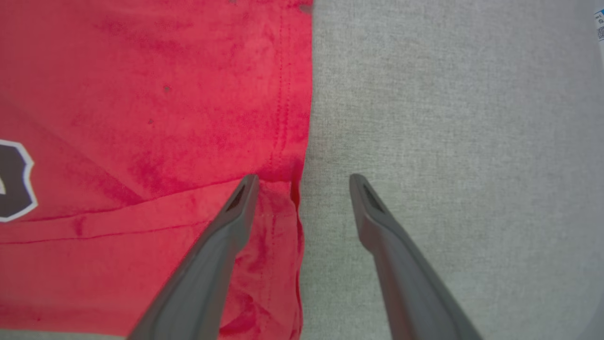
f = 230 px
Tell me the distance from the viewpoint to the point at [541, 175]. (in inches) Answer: 5.9 inches
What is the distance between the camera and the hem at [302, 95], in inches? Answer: 5.0 inches
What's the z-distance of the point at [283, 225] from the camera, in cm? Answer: 11.9 centimeters
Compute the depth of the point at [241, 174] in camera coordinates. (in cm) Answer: 12.1 centimeters
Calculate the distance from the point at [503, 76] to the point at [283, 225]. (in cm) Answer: 17.2 centimeters
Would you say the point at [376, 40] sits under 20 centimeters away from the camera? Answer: yes
